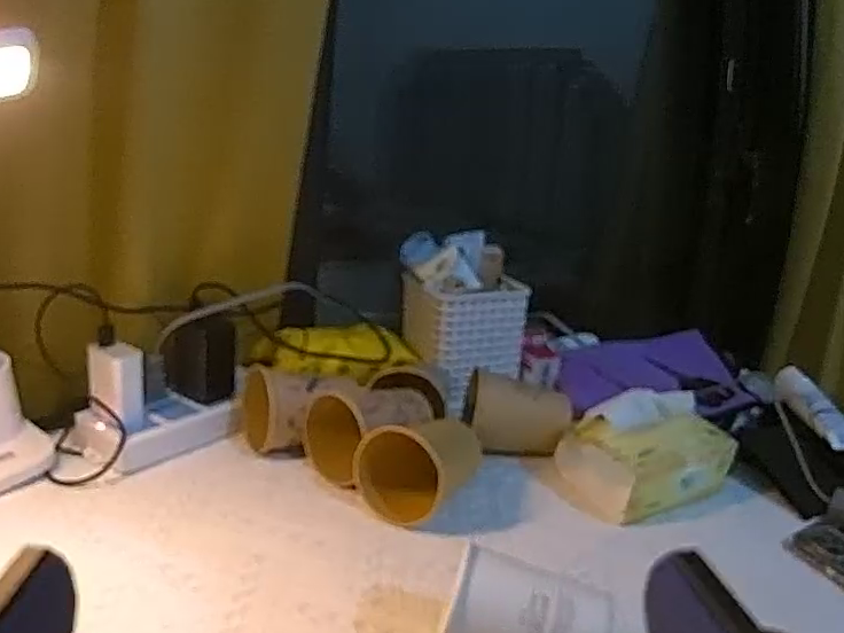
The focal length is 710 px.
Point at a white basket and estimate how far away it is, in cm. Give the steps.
Position in the image: (459, 333)
Endpoints: (409, 343), (521, 348)
Size in the image = √((521 − 409)² + (348 − 343)²) = 112 px
Physical size ≈ 10.9 cm
Distance from the camera = focal length × physical size / size in the image = 710 × 10.9 / 112 = 69.1 cm
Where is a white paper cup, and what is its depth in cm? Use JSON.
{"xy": [516, 623], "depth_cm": 30.5}
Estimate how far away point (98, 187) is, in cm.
52.9
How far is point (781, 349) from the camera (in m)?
1.07
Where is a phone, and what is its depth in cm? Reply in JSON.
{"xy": [834, 545], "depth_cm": 42.2}
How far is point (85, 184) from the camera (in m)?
0.52
